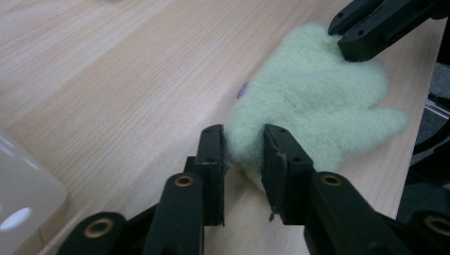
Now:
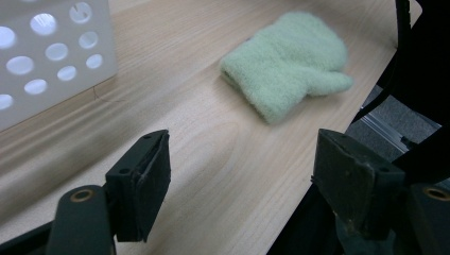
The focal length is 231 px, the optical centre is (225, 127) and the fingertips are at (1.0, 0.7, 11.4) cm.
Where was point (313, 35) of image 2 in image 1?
[336, 58]
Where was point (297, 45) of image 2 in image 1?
[318, 84]
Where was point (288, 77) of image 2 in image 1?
[308, 141]
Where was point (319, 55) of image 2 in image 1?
[352, 91]
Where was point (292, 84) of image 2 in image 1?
[316, 152]
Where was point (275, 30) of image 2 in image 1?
[278, 69]
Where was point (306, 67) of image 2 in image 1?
[335, 113]
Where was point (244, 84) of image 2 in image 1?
[250, 170]
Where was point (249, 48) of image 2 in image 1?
[249, 109]
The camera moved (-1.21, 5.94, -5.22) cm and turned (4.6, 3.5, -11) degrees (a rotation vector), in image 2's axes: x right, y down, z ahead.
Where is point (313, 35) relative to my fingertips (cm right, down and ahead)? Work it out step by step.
Same point in image 1: (336, 58)
Lens distortion: small
With the camera's turn undone = (336, 58) rotated by (-4.6, -3.5, 11) degrees = (326, 99)
Shift in y = 99 - 35 = 64 px
Pixels from centre = 99 - 127 = -28 px
Depth = (focal length · move down - pixels from centre · move ahead) / shift = (231 · 5.94 - (-28) · (-5.22)) / 64 = (1372.14 - 146.16) / 64 = 1225.98 / 64 = 19.2 cm
Right of the camera ≈ 7.4 cm
Down from the camera ≈ -7.7 cm
Offset = (right, down, depth) - fingertips = (7.4, -7.7, 19.2) - (1.0, 0.7, 11.4) = (6.4, -8.4, 7.8) cm
Between the fingers? no
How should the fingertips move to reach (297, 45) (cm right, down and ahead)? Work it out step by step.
Same point in image 1: (318, 84)
Lens distortion: small
With the camera's turn undone = (318, 84) rotated by (-4.6, -3.5, 11) degrees = (306, 120)
Shift in y = 120 - 45 = 75 px
Pixels from centre = 120 - 127 = -7 px
Depth = (focal length · move down - pixels from centre · move ahead) / shift = (231 · 5.94 - (-7) · (-5.22)) / 75 = (1372.14 - 36.54) / 75 = 1335.6 / 75 = 17.8 cm
Right of the camera = (x - centre x) · depth / focal length = (297 - 225) · 17.8 / 231 = 5.5 cm
Down from the camera = (y - centre y) · depth / focal length = (45 - 127) · 17.8 / 231 = -6.3 cm
Offset = (right, down, depth) - fingertips = (5.5, -6.3, 17.8) - (1.0, 0.7, 11.4) = (4.5, -7.0, 6.4) cm
Between the fingers? no
